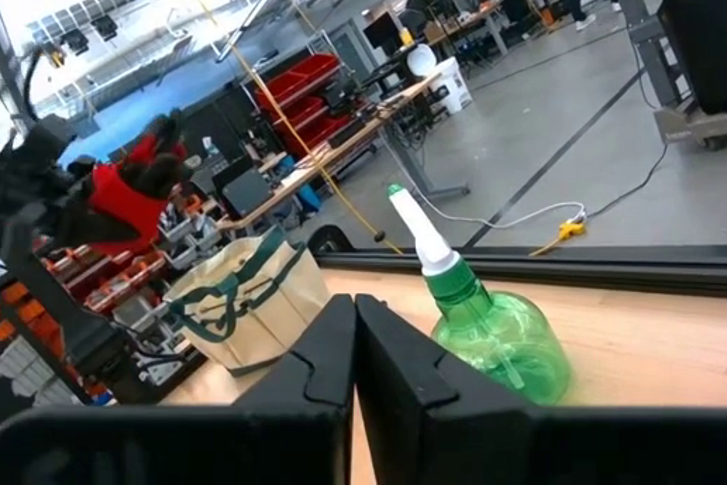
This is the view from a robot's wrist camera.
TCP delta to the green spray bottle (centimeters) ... right by 12, down by 11, forward by 17
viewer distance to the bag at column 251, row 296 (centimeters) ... 54
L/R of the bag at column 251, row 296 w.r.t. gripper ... left
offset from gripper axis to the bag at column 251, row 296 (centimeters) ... left by 7, down by 20
